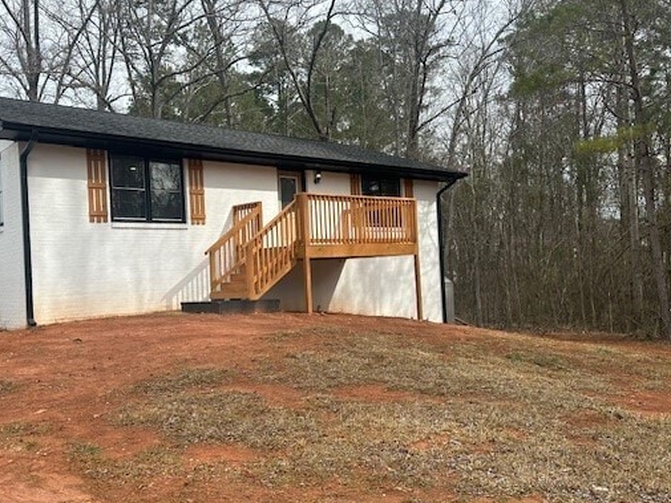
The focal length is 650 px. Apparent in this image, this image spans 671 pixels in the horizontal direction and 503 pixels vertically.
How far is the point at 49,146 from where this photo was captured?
413 inches

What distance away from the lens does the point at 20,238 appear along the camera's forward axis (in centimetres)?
1043

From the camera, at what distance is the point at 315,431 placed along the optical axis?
4.56m

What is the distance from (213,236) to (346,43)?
17.5 metres

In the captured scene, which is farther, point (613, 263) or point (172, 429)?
point (613, 263)

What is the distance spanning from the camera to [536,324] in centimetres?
2124

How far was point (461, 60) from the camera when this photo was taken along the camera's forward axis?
24058 mm

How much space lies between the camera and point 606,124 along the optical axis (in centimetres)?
2111

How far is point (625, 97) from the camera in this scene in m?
16.5

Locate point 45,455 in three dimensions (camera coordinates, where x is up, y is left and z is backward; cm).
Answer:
(-135, 191, -421)

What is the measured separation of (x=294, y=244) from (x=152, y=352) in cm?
483

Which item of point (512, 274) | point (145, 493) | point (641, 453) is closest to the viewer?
point (145, 493)

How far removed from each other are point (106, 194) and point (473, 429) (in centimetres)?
840

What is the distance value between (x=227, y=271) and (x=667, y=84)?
435 inches

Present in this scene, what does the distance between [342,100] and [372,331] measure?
735 inches

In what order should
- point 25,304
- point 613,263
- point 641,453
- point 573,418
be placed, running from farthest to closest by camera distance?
point 613,263 → point 25,304 → point 573,418 → point 641,453

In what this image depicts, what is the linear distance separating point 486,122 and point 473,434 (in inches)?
870

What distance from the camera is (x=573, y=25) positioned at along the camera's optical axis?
46.1ft

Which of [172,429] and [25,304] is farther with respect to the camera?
[25,304]

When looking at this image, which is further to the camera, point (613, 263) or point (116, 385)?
point (613, 263)

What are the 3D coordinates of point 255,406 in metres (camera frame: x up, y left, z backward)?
(-1.24, 0.64, -5.16)

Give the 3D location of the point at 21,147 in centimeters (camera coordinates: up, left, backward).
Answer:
(166, 503, -1025)

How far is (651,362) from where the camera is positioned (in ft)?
31.4
